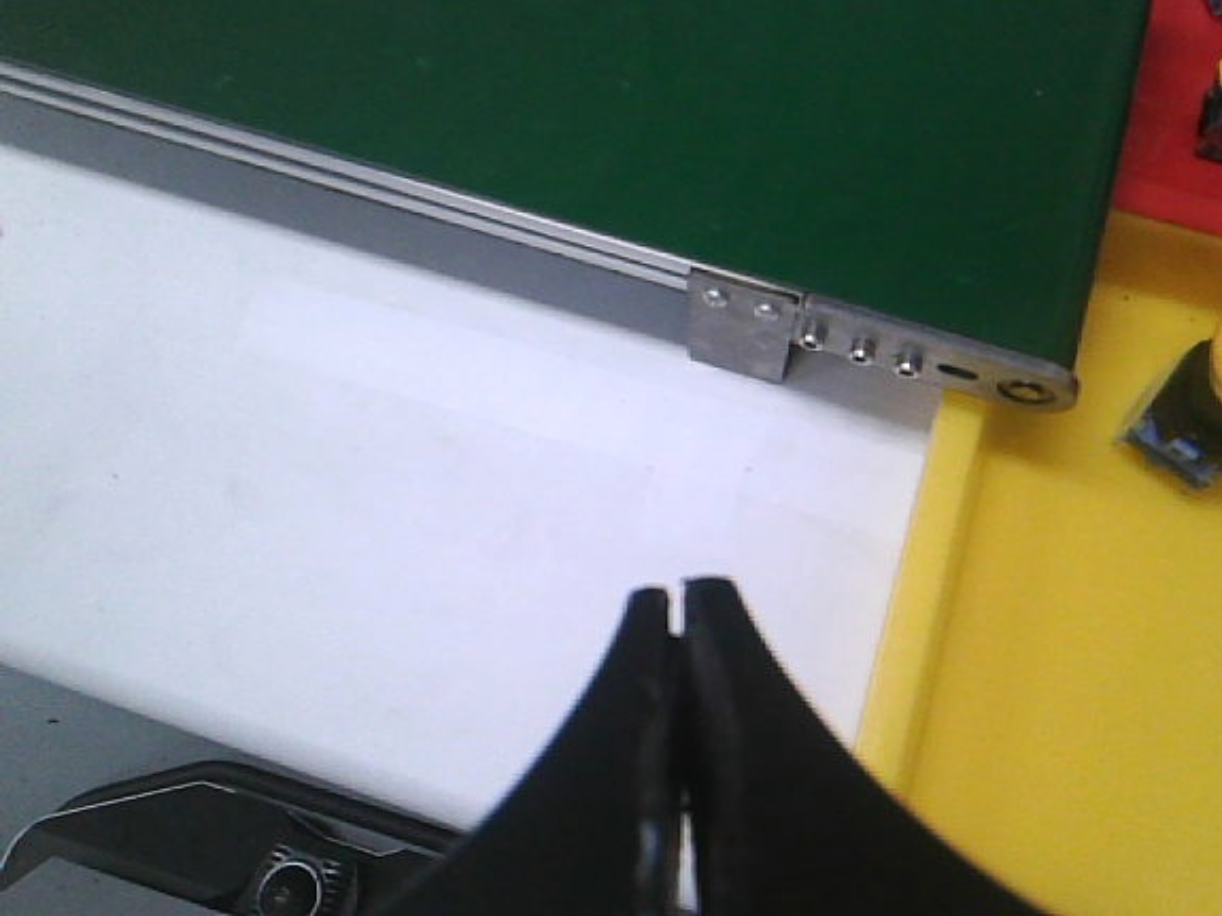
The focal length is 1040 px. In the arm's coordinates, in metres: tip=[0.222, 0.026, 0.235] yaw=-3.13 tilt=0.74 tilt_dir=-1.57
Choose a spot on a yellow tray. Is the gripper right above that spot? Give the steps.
Yellow tray: pixel (1106, 727)
Spot straight below the gripper: (689, 757)
Offset right in the image ≈ 0.126 m
Offset up in the image ≈ 0.008 m
Image right, in the arm's axes = (cos(yaw), sin(yaw)) = (cos(-3.13), sin(-3.13)) = (-1.000, -0.012)
Image up, in the arm's axes = (-sin(yaw), cos(yaw)) = (0.012, -1.000)
Move = offset right * image right + offset up * image up = 0.126 * (-1.000, -0.012) + 0.008 * (0.012, -1.000) = (-0.126, -0.010) m
Target = tip + move = (0.222, 0.026) + (-0.126, -0.010) = (0.096, 0.016) m
Length of the move = sqrt((-0.126)^2 + (-0.010)^2) = 0.126 m
Lined up (within 0.02 m)? 0.126 >= 0.02, so no
